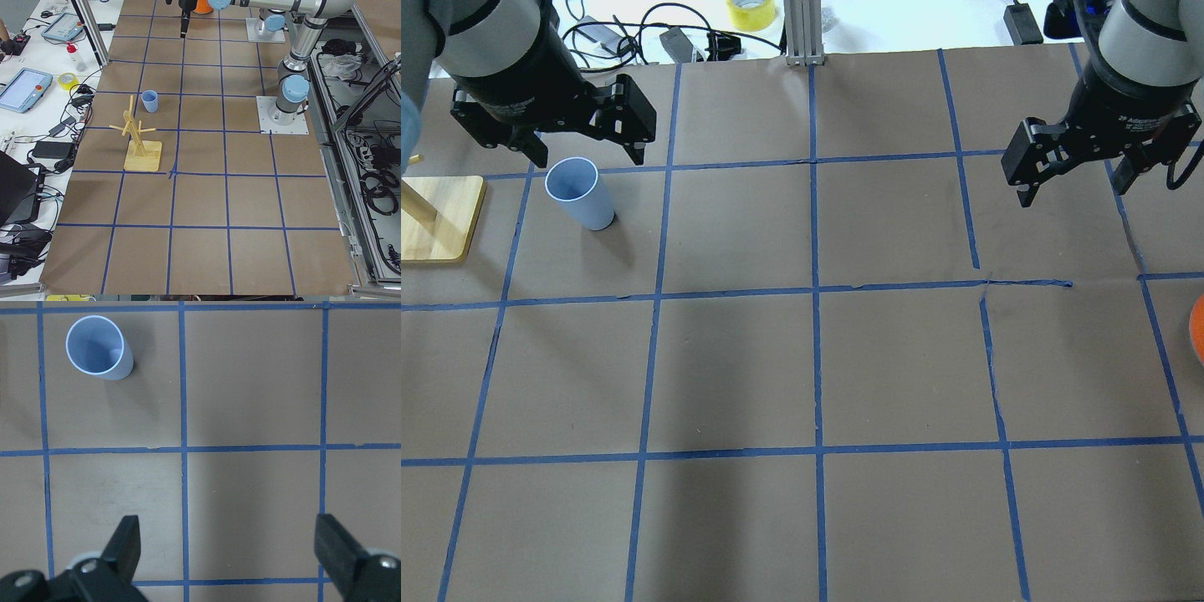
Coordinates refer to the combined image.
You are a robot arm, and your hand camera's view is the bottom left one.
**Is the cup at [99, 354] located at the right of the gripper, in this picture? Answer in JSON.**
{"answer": false}

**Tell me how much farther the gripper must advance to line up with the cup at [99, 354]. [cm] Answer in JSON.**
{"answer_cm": 34.9}

